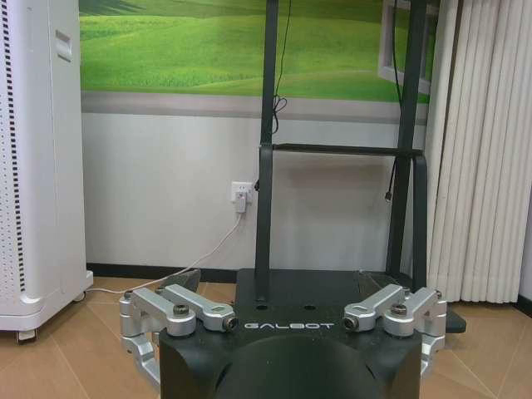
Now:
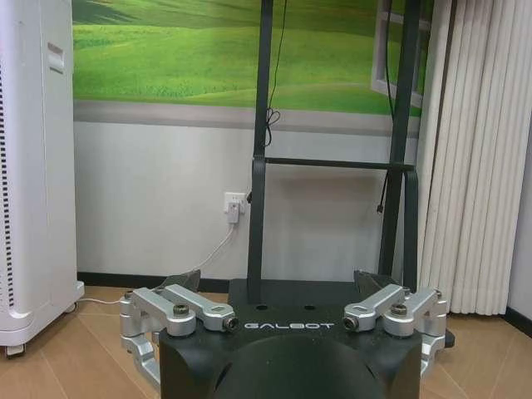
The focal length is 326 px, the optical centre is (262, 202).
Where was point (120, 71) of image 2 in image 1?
[127, 61]
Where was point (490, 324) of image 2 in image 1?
[501, 312]
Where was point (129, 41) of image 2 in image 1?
[135, 32]
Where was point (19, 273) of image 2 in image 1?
[30, 259]
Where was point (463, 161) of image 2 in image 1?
[472, 147]
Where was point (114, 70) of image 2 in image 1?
[120, 60]
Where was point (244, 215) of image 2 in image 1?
[252, 204]
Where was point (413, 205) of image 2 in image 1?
[422, 191]
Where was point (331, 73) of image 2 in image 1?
[337, 61]
